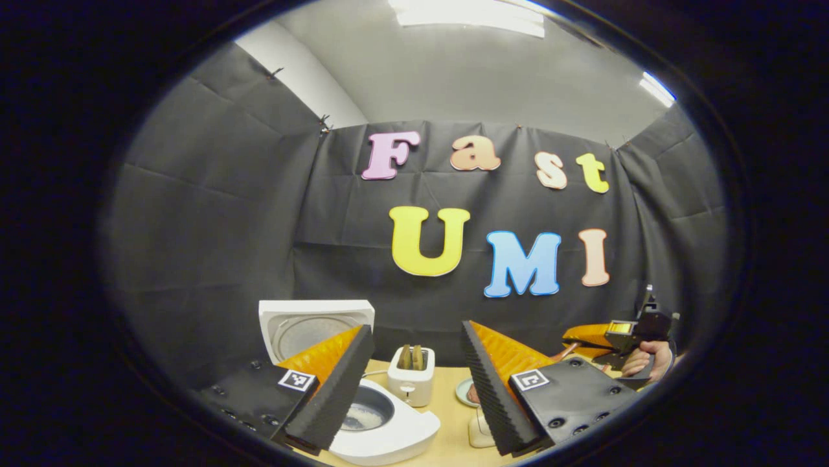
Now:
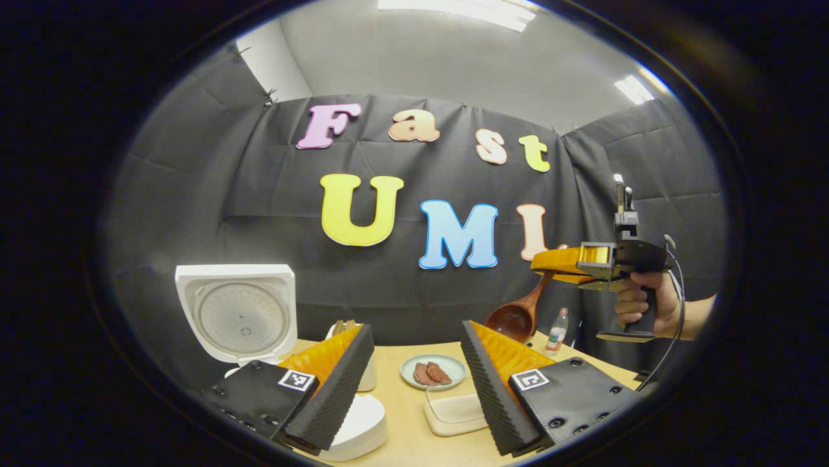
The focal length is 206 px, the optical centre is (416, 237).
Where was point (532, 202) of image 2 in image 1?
[593, 227]
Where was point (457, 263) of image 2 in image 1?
[520, 291]
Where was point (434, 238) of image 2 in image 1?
[500, 268]
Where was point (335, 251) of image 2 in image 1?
[405, 280]
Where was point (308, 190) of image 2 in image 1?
[377, 221]
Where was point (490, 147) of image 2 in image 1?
[550, 171]
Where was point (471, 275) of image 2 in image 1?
[534, 302]
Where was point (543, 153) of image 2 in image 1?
[600, 172]
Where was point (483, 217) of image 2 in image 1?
[547, 246]
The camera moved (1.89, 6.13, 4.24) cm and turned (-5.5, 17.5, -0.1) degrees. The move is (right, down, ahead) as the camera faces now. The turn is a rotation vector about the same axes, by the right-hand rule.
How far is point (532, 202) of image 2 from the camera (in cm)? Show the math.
Same point in image 1: (593, 227)
Lens distortion: too large to triangulate
Estimated depth ≈ 93.9 cm
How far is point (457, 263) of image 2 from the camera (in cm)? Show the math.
Same point in image 1: (520, 291)
Lens distortion: too large to triangulate
Estimated depth ≈ 87.9 cm
